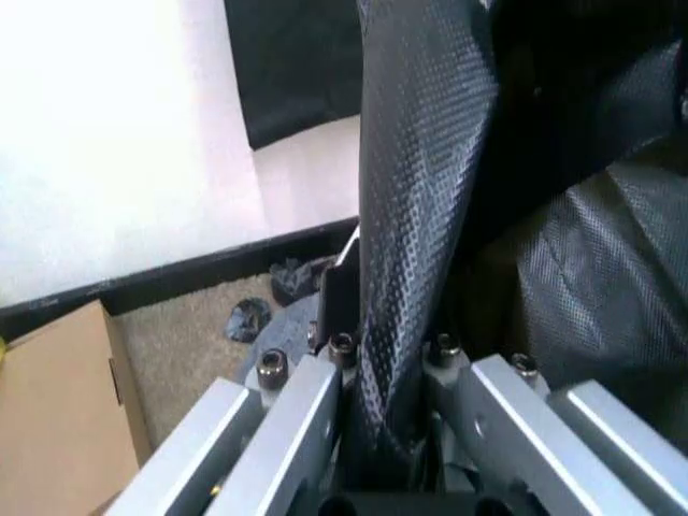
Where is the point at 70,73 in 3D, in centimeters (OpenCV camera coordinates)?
(-22.6, -11.6, 28.5)

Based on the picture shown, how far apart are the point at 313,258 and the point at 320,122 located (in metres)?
0.222

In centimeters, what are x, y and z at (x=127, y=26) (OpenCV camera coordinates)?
(-17.5, -14.2, 27.9)

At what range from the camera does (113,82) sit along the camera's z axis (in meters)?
0.300

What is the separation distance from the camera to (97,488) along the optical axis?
33.0 cm

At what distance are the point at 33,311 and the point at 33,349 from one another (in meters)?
0.061

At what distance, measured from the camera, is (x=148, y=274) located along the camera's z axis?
46.1 cm

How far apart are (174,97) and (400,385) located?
1.071ft

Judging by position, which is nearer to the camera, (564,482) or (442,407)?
(564,482)

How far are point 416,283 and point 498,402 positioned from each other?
0.027 meters

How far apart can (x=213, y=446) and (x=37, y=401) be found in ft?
1.354

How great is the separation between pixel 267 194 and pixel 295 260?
11.1cm

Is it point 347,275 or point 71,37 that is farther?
point 71,37

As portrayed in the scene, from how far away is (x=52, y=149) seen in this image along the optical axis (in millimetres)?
317

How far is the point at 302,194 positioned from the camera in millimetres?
465

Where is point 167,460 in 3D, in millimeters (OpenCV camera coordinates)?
(-33, 29, 65)

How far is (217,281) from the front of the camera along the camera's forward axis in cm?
51.2

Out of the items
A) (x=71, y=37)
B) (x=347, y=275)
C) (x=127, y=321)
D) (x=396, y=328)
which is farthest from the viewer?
(x=127, y=321)

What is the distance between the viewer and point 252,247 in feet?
1.627

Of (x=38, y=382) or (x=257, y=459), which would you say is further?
(x=38, y=382)

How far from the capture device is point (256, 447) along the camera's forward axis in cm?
6.6

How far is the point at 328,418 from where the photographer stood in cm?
8.4

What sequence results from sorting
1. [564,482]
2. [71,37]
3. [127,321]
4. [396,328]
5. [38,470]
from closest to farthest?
[564,482], [396,328], [71,37], [38,470], [127,321]
